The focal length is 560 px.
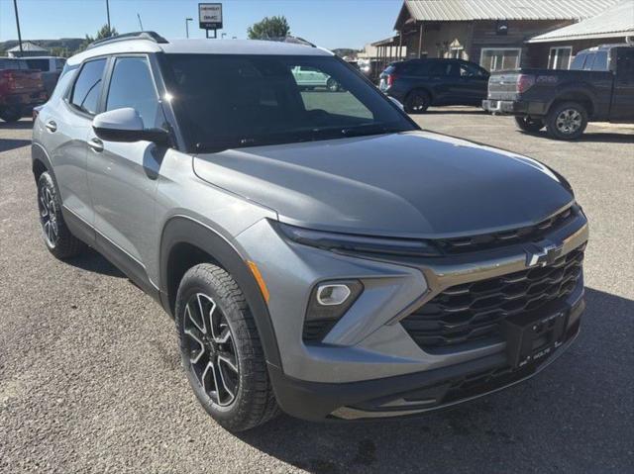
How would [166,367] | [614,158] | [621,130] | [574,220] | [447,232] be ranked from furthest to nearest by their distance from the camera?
[621,130] → [614,158] → [166,367] → [574,220] → [447,232]

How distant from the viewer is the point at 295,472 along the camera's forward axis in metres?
2.47

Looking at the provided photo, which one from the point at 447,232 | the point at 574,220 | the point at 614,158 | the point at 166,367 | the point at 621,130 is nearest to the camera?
the point at 447,232

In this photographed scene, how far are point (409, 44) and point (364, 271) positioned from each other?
37.2 m

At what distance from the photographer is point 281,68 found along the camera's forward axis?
3.70 m

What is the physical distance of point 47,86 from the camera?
57.8 feet

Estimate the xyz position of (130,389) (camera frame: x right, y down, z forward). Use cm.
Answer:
(-102, 83, 307)

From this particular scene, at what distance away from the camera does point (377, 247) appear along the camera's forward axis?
2.09m

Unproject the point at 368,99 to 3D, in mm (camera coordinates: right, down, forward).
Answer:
(356, -962, 3918)

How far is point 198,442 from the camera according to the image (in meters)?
2.64

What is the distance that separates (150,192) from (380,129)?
149cm

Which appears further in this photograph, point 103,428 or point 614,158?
point 614,158

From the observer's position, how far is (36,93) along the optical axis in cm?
1678

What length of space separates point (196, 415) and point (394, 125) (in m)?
2.16

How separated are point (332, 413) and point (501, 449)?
0.93m

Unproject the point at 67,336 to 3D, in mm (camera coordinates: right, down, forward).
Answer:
(-1627, 653, 3664)

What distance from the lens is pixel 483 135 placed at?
13500mm

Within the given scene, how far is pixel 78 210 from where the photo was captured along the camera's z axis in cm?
418

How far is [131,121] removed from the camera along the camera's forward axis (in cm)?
294

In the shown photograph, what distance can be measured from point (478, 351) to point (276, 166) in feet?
3.94

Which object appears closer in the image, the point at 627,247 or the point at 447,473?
the point at 447,473

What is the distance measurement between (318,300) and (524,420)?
4.70 ft

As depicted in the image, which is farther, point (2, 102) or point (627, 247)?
point (2, 102)
